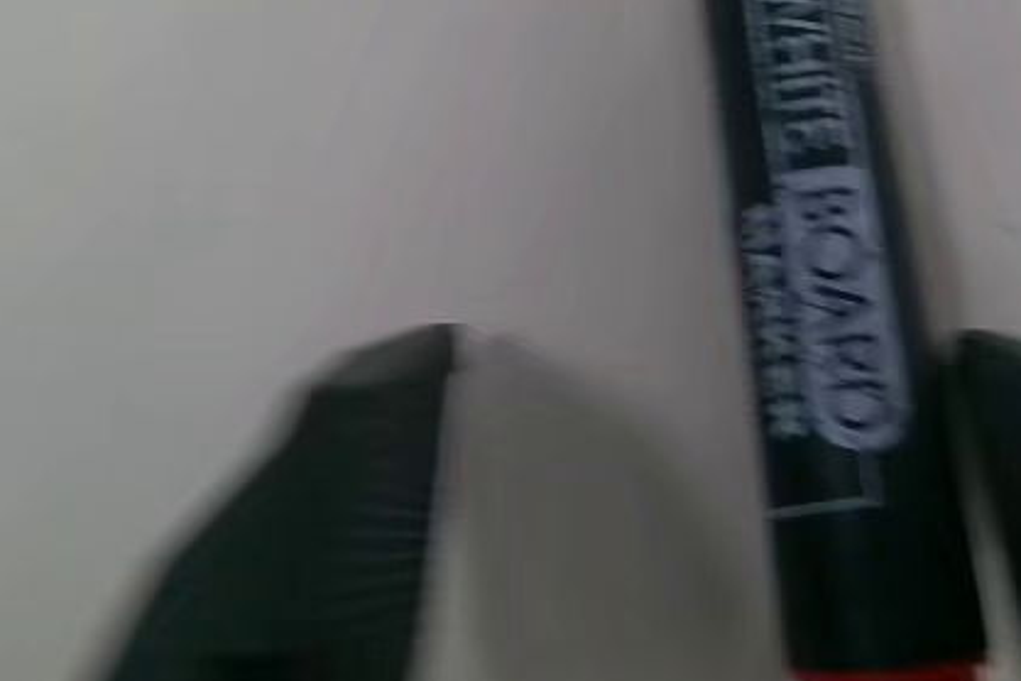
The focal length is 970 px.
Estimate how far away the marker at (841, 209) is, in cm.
9.6
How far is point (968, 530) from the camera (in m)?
0.09
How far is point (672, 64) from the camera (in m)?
0.11
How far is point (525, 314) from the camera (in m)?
0.10
